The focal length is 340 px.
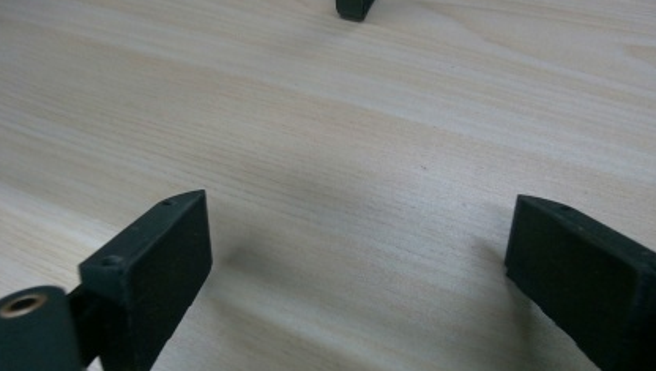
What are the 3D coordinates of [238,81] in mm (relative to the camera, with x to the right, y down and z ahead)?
(-36, -43, 139)

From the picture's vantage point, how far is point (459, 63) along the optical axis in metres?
0.14

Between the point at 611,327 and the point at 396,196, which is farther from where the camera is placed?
the point at 396,196

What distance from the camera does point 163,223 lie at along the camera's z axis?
70 millimetres

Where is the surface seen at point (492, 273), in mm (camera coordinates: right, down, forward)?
(48, 26, 100)

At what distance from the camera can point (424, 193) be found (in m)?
0.11

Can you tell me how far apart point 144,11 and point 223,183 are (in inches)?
4.31

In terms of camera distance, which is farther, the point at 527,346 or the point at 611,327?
the point at 527,346

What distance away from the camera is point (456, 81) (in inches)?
5.35

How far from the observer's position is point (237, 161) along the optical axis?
12.1 centimetres

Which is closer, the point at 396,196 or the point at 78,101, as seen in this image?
the point at 396,196

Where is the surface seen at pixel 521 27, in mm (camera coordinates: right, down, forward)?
(85, -69, 149)

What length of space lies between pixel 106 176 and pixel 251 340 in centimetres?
7.8

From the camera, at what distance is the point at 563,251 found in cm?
7.1

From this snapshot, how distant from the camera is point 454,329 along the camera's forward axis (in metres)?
0.09

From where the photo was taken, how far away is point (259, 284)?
0.331ft

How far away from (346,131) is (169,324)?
83 millimetres

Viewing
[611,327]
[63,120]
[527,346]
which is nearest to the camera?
[611,327]

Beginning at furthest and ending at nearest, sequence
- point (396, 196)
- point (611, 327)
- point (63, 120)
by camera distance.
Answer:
point (63, 120) > point (396, 196) > point (611, 327)

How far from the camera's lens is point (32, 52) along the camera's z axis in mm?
153

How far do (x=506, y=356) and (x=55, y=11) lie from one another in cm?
23.6

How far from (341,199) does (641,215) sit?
0.09 meters

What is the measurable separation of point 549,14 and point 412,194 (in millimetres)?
114
